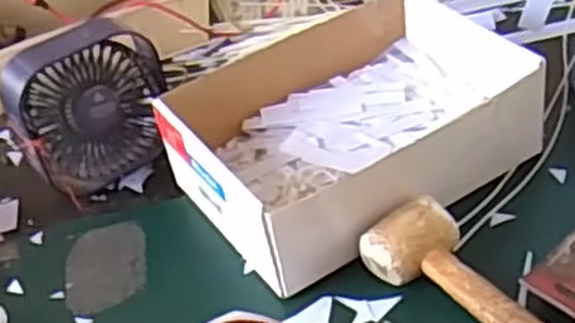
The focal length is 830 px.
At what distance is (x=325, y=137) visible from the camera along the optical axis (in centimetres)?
63.3

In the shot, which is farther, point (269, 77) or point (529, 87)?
point (269, 77)

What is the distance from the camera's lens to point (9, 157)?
0.745m

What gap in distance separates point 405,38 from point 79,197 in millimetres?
306

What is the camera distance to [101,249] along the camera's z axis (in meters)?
0.632

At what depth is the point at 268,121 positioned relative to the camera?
67.2 centimetres

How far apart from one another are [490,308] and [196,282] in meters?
0.211

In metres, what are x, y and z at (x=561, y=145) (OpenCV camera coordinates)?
(0.214, -0.013, 0.637)

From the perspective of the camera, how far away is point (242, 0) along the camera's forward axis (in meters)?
0.871

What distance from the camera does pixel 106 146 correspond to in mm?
683

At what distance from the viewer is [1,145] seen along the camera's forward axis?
2.522 ft

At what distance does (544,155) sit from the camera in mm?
632

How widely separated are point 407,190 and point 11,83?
0.300m

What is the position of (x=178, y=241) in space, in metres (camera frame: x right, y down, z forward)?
(-0.081, 0.061, 0.623)

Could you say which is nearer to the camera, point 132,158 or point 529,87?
point 529,87

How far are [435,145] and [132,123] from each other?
0.261m

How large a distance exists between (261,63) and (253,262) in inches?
6.92

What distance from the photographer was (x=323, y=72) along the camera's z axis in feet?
2.318

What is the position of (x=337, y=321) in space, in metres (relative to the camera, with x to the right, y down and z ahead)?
(0.033, 0.104, 0.535)

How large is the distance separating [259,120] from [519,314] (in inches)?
10.94

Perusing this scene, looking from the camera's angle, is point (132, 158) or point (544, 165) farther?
point (132, 158)
